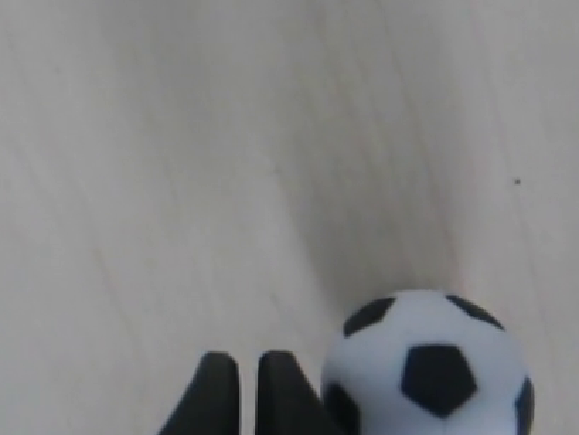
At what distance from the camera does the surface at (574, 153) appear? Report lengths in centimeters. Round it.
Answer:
13 cm
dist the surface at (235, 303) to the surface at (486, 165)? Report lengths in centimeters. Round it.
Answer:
5 cm
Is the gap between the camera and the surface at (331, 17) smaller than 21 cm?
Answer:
yes
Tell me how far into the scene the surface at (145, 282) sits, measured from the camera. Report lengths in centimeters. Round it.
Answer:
14 cm
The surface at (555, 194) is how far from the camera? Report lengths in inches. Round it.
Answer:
5 in
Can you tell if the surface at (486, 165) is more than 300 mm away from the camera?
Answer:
no
